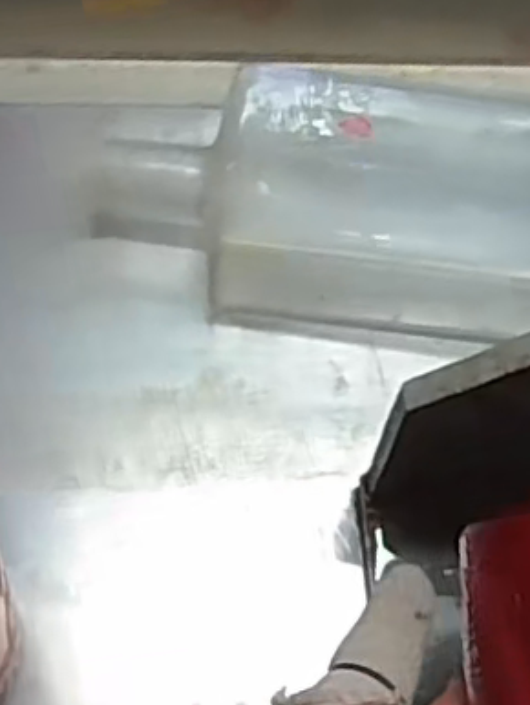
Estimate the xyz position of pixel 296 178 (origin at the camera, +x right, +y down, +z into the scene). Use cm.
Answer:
(1.2, -6.5, 39.6)

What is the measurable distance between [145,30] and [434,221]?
18.6 cm

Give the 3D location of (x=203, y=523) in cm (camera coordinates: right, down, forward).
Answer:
(-2.3, 6.4, 38.1)

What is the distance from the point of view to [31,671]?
348 millimetres

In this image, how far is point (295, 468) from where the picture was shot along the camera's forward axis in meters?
0.394

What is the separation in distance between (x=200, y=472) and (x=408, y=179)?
0.136m

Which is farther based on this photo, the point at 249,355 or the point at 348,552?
the point at 249,355

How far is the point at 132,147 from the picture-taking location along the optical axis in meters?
0.414

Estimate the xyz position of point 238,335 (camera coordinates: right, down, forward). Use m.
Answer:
(-0.011, -0.007, 0.421)

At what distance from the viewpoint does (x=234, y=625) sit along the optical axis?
364 mm

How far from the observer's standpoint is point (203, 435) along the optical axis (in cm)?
39.8

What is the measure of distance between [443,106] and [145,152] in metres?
0.119

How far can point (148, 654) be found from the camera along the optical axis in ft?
1.167

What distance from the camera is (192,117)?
1.398 feet

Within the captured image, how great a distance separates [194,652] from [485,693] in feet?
0.426

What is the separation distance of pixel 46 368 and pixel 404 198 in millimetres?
153

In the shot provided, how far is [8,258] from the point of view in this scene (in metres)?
0.427

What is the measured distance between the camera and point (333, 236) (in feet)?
1.279

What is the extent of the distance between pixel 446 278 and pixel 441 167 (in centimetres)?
4.3
